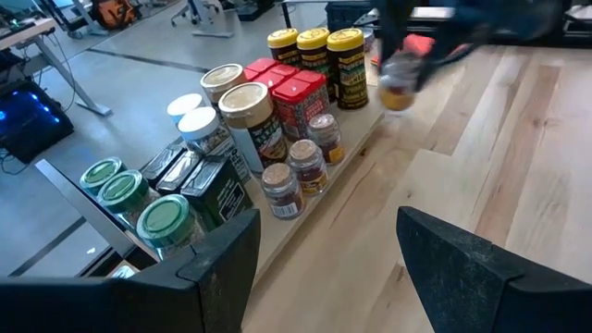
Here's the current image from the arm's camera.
fingertip centering move for the tan-lidded jar @ (245, 102):
6.8 cm left, then 1.3 cm up
the wooden board @ (358, 121) L-R distance from jaws:
7.6 cm right
viewer distance to the tan-lidded jar @ (245, 102):
32.5 cm
